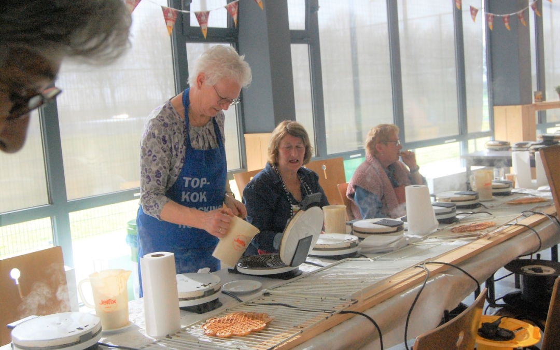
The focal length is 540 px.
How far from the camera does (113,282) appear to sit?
1.35m

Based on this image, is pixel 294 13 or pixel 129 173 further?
pixel 294 13

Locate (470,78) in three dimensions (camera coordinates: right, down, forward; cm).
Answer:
(256, -130, 729)

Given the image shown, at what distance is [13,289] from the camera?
178 cm

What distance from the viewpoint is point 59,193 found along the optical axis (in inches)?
135

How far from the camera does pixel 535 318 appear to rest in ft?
7.57

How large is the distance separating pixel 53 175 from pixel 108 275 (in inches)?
89.9

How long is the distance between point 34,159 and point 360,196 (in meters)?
2.00

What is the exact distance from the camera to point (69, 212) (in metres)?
3.50

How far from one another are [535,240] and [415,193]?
0.56m

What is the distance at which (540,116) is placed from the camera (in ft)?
28.1

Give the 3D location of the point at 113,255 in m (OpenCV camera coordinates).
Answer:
(-1.17, 0.57, 3.81)

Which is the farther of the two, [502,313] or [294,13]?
[294,13]

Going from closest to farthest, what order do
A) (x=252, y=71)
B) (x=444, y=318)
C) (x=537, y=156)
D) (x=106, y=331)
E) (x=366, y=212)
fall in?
1. (x=106, y=331)
2. (x=444, y=318)
3. (x=366, y=212)
4. (x=537, y=156)
5. (x=252, y=71)

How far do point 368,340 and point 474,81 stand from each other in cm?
666

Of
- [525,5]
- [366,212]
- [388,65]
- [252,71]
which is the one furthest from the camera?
[525,5]

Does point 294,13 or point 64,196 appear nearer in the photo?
point 64,196

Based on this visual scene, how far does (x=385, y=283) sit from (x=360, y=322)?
0.26m

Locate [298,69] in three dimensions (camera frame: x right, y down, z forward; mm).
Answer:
(176, -986, 5043)

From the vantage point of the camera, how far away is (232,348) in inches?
46.9

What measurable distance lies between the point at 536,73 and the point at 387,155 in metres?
6.17

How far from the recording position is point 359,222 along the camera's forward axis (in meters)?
2.29

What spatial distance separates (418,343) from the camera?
1.00 meters
